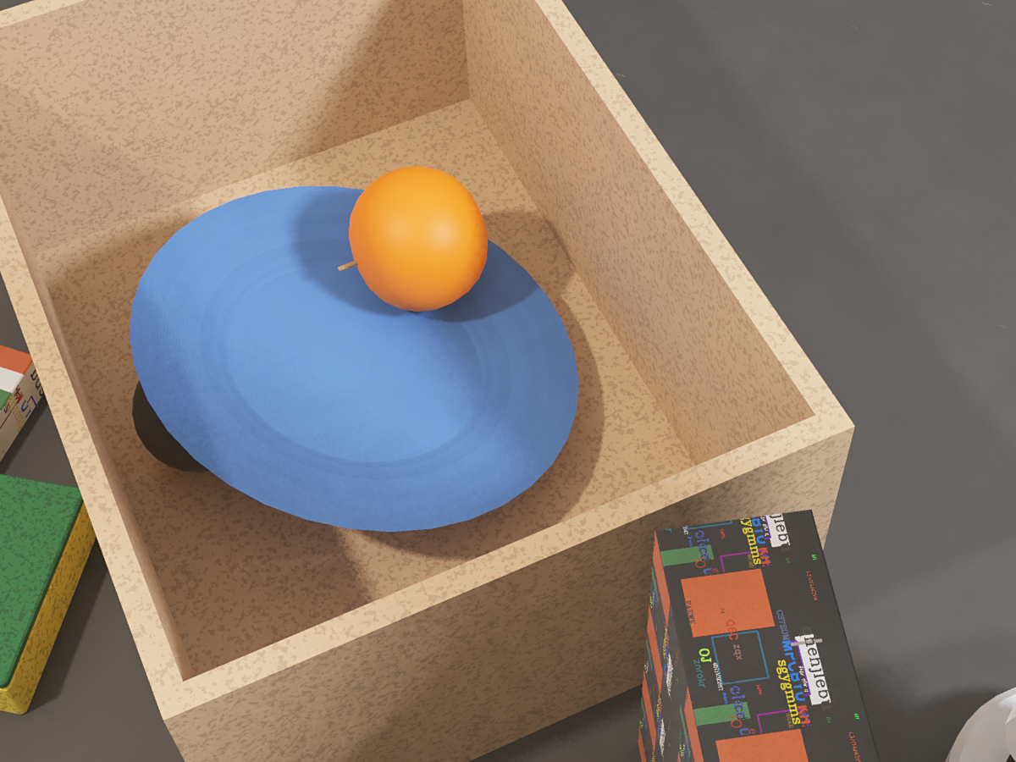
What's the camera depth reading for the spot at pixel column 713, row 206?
about 97.7 cm
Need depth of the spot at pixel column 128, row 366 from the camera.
about 92.3 cm
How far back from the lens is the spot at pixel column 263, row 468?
about 79.6 cm
